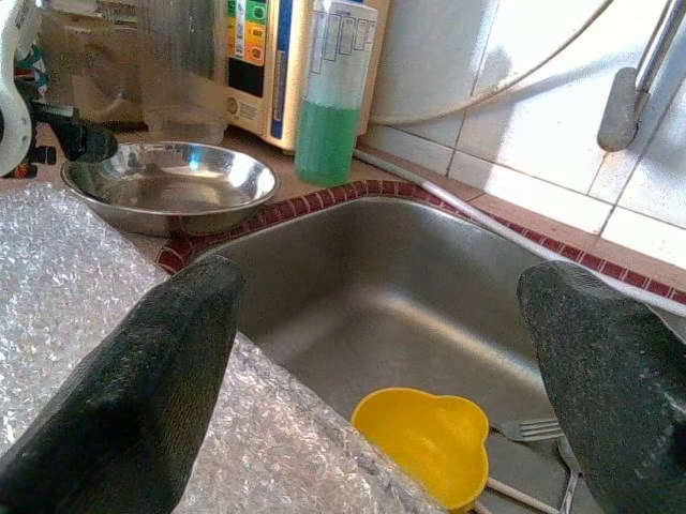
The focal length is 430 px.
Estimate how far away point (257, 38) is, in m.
0.448
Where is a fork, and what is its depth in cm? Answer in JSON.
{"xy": [527, 431], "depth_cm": 39.9}
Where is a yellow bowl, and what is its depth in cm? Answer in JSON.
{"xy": [432, 434], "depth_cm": 35.2}
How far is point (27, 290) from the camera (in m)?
0.216
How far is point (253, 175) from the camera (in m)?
0.398
